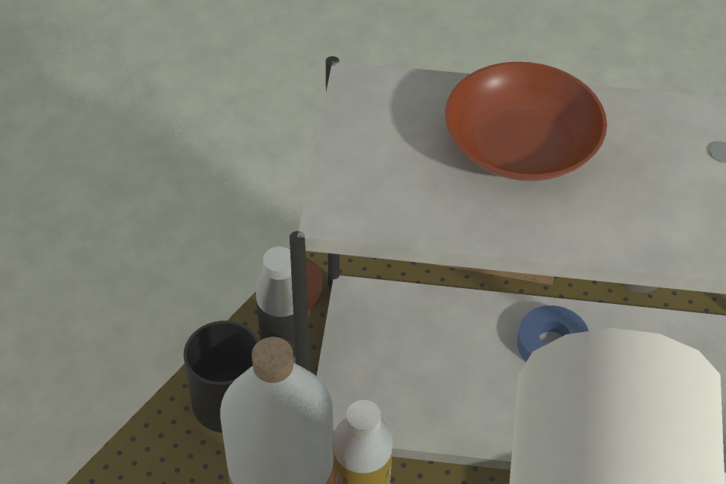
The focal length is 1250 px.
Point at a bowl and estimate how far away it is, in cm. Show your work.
Pixel: (525, 120)
Endpoints: (445, 117), (606, 125)
Span in pixels = sqrt((606 - 445)^2 + (125 - 117)^2) = 161 px
Real span ≈ 13.0 cm
Distance = focal length * real span / span in pixels = 1250 * 13.0 / 161 = 100.9 cm
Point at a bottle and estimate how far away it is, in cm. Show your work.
Pixel: (277, 421)
Endpoints: (220, 410), (332, 410)
Span in pixels = 332 - 220 = 112 px
Real span ≈ 8.6 cm
Distance = focal length * real span / span in pixels = 1250 * 8.6 / 112 = 96.0 cm
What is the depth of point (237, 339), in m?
1.224
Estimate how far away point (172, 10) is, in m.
2.589
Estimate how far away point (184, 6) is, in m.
2.597
